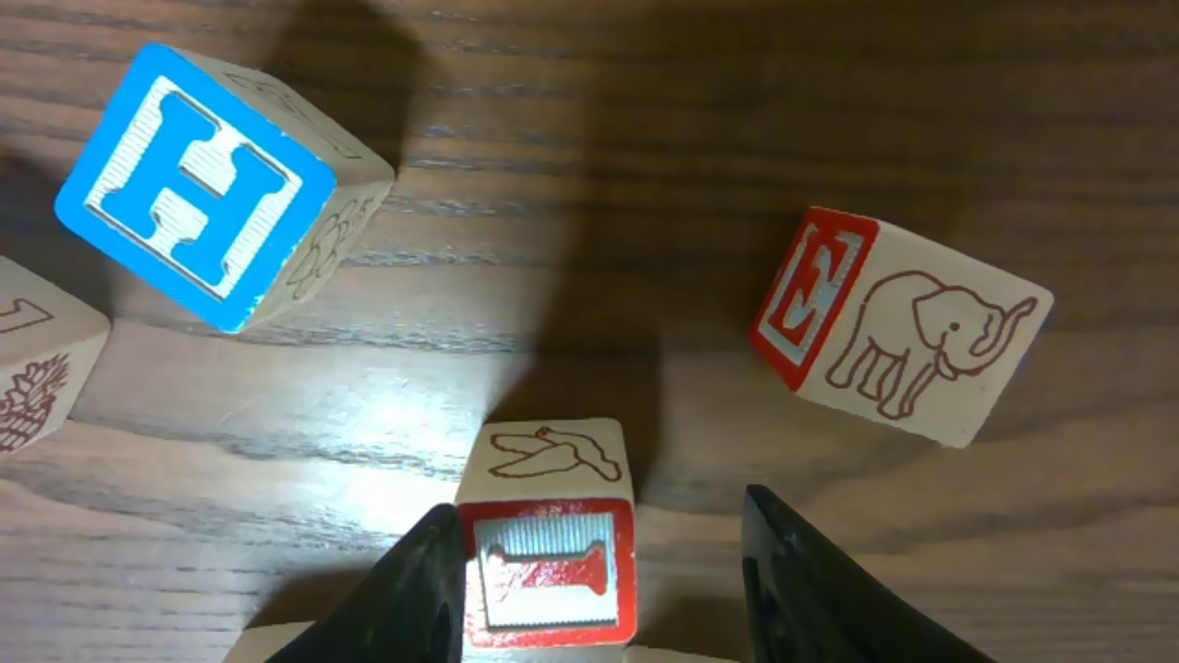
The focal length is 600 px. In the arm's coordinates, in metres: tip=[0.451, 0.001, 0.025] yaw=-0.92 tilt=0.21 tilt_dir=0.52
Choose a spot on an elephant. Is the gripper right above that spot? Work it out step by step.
Elephant: at (931, 328)
Where the gripper would land: (581, 540)
Gap right in the image ~ 0.052 m
Gap up in the image ~ 0.036 m
Image right, in the arm's axes = (cos(yaw), sin(yaw)) = (cos(-0.92), sin(-0.92)) = (0.606, -0.796)
Image up, in the arm's axes = (-sin(yaw), cos(yaw)) = (0.796, 0.606)
Move = gap right * image right + gap up * image up = 0.052 * (0.606, -0.796) + 0.036 * (0.796, 0.606) = (0.060, -0.020) m
New position = tip + move = (0.451, 0.001) + (0.060, -0.020) = (0.511, -0.019) m
Distance to move = sqrt(0.060**2 + (-0.020)**2) = 0.063 m
Lined up (within 0.02 m)? 0.063 >= 0.02, so no
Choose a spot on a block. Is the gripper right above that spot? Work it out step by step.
Block: at (223, 192)
Where the gripper would land: (581, 540)
Gap right in the image ~ -0.051 m
Gap up in the image ~ 0.055 m
Image right, in the arm's axes = (cos(yaw), sin(yaw)) = (cos(-0.92), sin(-0.92)) = (0.606, -0.796)
Image up, in the arm's axes = (-sin(yaw), cos(yaw)) = (0.796, 0.606)
Move = gap right * image right + gap up * image up = -0.051 * (0.606, -0.796) + 0.055 * (0.796, 0.606) = (0.013, 0.074) m
New position = tip + move = (0.451, 0.001) + (0.013, 0.074) = (0.464, 0.075) m
Distance to move = sqrt(0.013**2 + 0.074**2) = 0.075 m
Lined up (within 0.02 m)? 0.075 >= 0.02, so no
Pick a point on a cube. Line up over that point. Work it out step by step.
Cube: at (546, 494)
Where the gripper would land: (581, 540)
Gap right in the image ~ -0.006 m
Gap up in the image ~ 0.007 m
Image right, in the arm's axes = (cos(yaw), sin(yaw)) = (cos(-0.92), sin(-0.92)) = (0.606, -0.796)
Image up, in the arm's axes = (-sin(yaw), cos(yaw)) = (0.796, 0.606)
Move = gap right * image right + gap up * image up = -0.006 * (0.606, -0.796) + 0.007 * (0.796, 0.606) = (0.002, 0.009) m
New position = tip + move = (0.451, 0.001) + (0.002, 0.009) = (0.453, 0.010) m
Distance to move = sqrt(0.002**2 + 0.009**2) = 0.009 m
Already lined up (within 0.02 m)? 0.009 < 0.02, so yes
